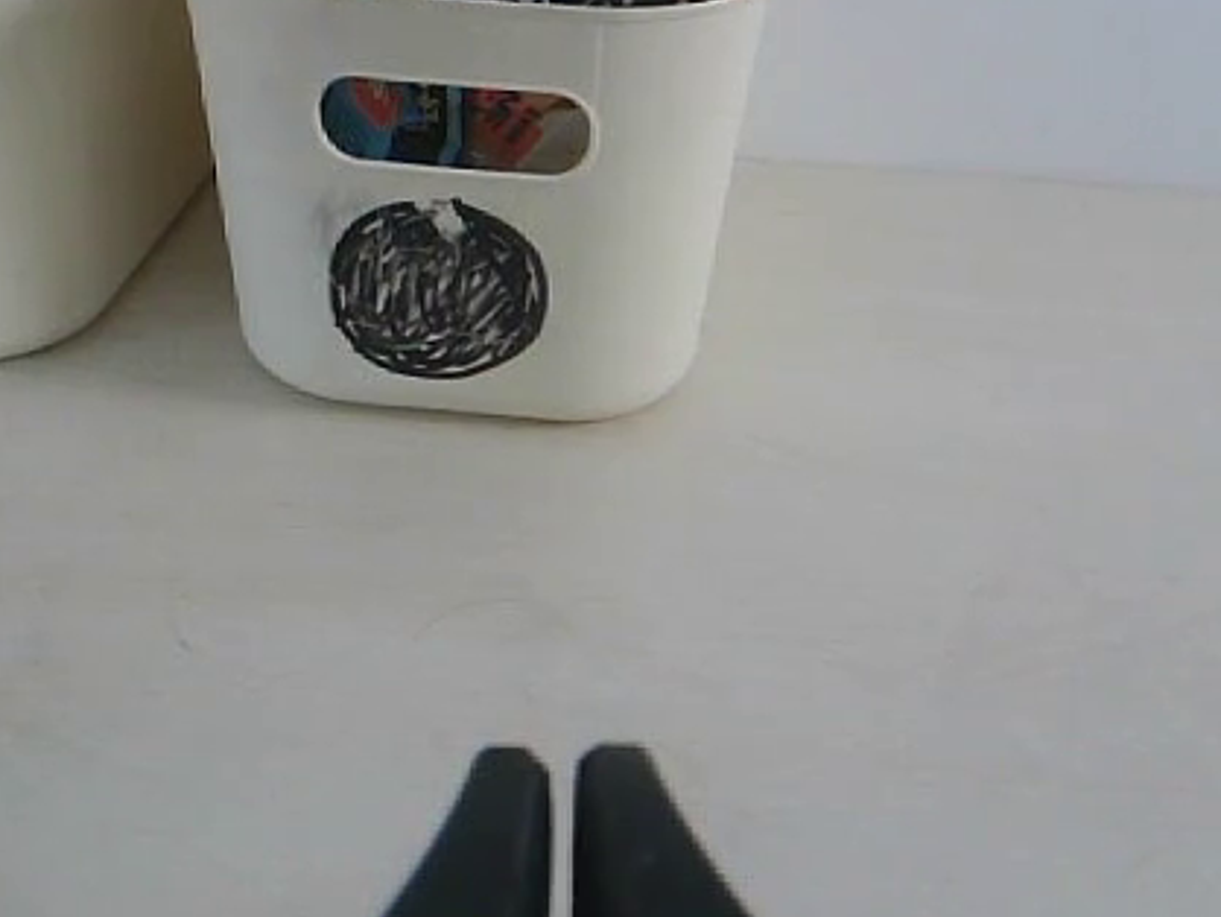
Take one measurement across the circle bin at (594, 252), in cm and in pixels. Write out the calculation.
True span ≈ 15.6 cm
Opposite edges: (211, 121), (740, 121)
Span in pixels = 740 − 211 = 529 px
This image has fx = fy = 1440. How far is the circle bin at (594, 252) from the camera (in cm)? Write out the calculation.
Distance = focal length × true span / span in pixels = 1440 × 15.6 / 529 = 42.5 cm
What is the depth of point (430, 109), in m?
0.458
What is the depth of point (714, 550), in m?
0.429
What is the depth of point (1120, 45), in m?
0.617
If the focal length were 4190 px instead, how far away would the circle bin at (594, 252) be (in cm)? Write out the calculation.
Distance = focal length × true span / span in pixels = 4190 × 15.6 / 529 = 123.6 cm
